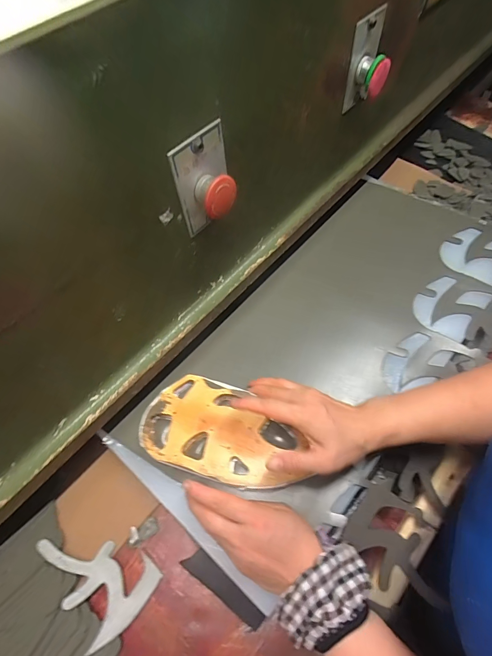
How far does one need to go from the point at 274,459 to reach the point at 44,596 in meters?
0.28

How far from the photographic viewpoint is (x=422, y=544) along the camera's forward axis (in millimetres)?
358

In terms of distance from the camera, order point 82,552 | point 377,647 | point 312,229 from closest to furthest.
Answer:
point 377,647 < point 82,552 < point 312,229

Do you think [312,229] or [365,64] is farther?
[312,229]

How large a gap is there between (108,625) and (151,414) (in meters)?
0.22

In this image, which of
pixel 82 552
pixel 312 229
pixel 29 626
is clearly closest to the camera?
pixel 29 626

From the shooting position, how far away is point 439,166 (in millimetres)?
676

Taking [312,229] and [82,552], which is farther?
[312,229]

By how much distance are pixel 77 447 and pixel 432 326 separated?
0.46 metres

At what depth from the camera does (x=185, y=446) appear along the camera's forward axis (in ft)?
1.27

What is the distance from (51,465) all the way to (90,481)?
0.304 feet

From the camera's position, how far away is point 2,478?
345 millimetres

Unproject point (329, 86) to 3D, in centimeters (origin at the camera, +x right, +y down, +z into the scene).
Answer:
(9.5, -26.6, 40.3)

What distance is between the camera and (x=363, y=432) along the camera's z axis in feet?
1.11

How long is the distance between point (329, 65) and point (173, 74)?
213mm

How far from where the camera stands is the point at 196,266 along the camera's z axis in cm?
39.8

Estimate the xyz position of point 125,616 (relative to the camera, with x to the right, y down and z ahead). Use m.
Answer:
(-0.125, 0.305, 0.357)

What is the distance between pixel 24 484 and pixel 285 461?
0.850 feet

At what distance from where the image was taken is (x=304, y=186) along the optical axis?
0.48 meters

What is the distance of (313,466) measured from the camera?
320 millimetres

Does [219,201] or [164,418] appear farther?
[164,418]

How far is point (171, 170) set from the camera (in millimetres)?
302

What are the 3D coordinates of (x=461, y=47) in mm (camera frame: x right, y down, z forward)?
(454, -580, 747)
